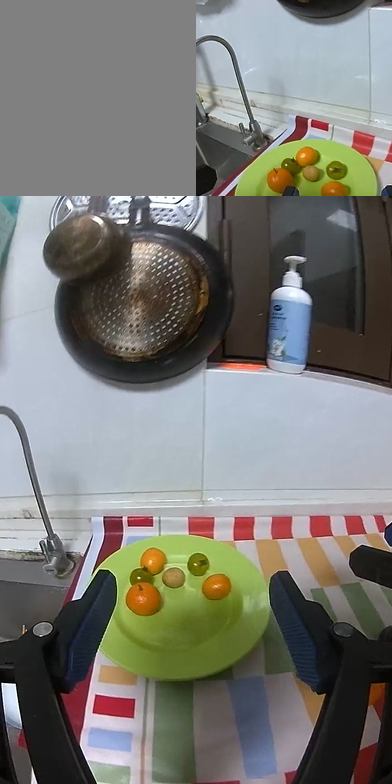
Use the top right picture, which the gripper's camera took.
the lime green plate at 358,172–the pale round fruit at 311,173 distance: 7.5 cm.
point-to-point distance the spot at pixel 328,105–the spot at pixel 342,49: 12.3 cm.
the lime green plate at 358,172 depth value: 31.6 cm.
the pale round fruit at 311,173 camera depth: 32.7 cm.
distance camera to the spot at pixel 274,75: 49.5 cm.
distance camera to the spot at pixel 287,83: 48.1 cm.
